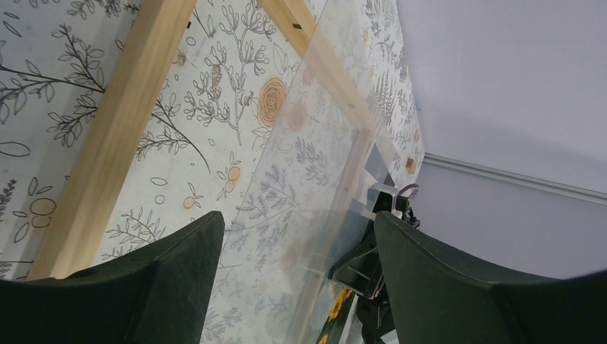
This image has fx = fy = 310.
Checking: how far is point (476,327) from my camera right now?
6.4 cm

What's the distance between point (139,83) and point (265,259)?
21.2 cm

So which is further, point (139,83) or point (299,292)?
point (299,292)

